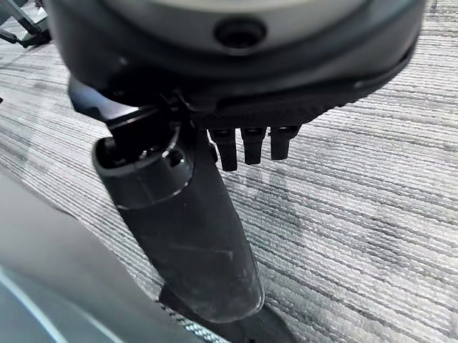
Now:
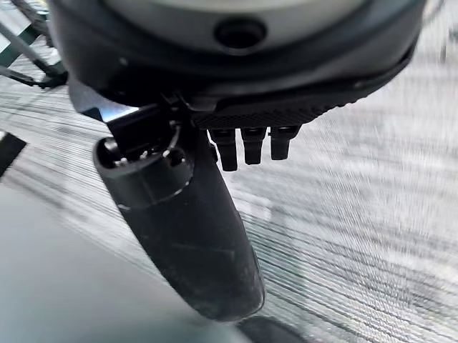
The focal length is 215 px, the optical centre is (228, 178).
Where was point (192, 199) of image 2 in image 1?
on the gripper
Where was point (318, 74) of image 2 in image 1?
on the gripper
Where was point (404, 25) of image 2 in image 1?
on the gripper
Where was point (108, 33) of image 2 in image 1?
on the gripper
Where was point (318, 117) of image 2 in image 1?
hidden
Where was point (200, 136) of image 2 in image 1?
on the gripper
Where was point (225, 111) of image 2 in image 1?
on the gripper
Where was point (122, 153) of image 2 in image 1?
on the gripper
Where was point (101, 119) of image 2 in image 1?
on the gripper
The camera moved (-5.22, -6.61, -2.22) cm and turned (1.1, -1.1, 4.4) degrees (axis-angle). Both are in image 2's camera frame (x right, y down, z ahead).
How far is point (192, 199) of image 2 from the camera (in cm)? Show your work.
In image 1: it moves with the camera, so can't triangulate
Depth ≈ 6.6 cm
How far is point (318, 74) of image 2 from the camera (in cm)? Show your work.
In image 1: it moves with the camera, so can't triangulate
Depth ≈ 4.8 cm
